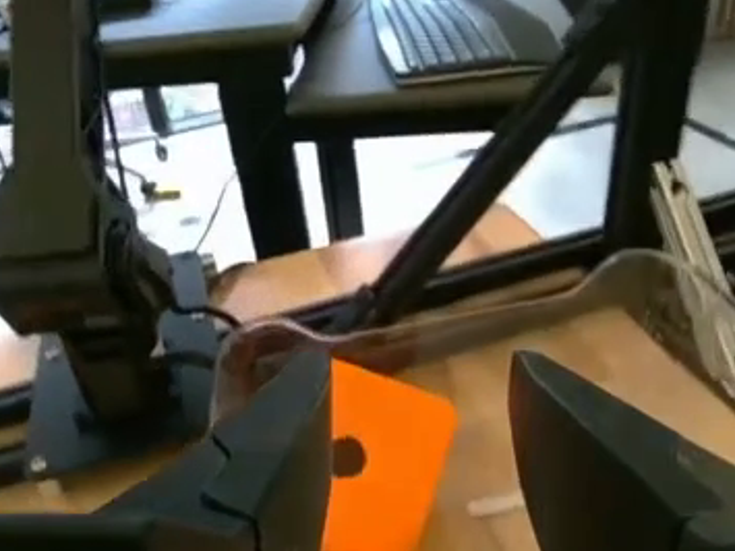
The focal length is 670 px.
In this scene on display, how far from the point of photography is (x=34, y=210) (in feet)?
1.130

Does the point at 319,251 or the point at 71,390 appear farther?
the point at 319,251

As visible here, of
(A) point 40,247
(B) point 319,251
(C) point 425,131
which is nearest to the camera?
(A) point 40,247

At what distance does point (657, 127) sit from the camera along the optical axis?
0.417 metres

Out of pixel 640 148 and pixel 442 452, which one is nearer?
pixel 442 452

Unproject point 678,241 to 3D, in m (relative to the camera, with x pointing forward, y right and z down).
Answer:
(0.427, 0.196, -0.022)

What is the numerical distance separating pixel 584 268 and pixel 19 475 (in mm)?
410

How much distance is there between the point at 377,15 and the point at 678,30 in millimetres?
571

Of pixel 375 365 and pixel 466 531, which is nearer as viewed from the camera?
pixel 466 531

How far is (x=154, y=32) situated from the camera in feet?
2.332

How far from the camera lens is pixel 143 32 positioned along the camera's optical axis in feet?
2.343

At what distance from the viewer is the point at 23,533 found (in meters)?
0.036

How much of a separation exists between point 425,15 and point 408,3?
7.6 centimetres

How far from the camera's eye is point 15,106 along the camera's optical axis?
34.9cm

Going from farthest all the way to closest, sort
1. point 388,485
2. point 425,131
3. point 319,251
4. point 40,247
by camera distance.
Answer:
point 425,131 > point 319,251 > point 40,247 > point 388,485

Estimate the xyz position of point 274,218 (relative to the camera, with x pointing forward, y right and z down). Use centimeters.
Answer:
(80.5, -11.3, -6.9)

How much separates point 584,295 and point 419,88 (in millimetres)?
316

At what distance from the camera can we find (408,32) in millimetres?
811

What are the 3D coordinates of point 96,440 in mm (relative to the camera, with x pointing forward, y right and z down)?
(404, -166, 100)

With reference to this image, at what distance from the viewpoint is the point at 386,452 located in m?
0.295

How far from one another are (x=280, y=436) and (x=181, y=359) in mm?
385

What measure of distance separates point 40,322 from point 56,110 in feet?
0.376

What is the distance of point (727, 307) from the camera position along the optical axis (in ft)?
1.351
